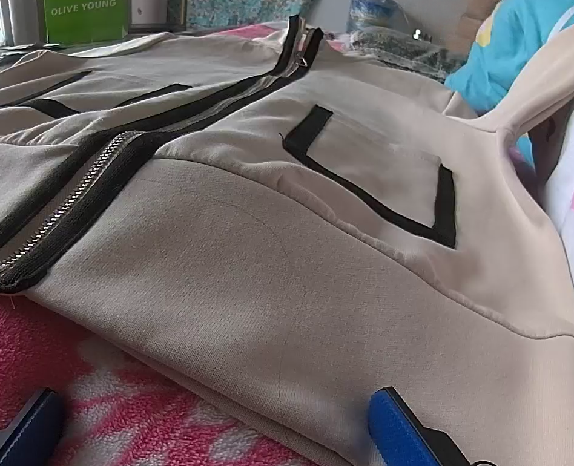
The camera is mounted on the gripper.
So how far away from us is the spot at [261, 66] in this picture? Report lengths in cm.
45.7

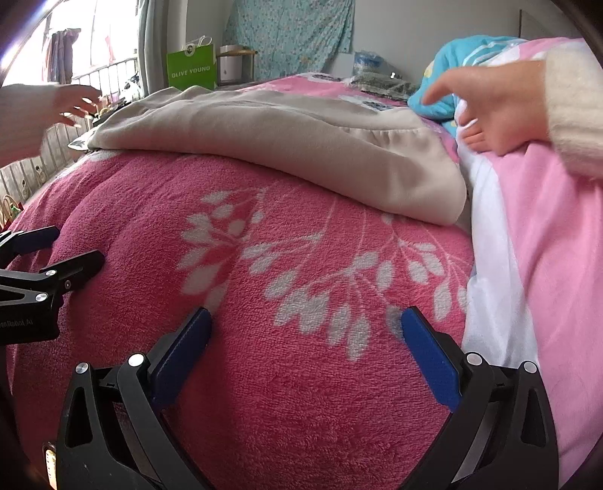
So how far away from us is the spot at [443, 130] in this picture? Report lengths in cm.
47.8

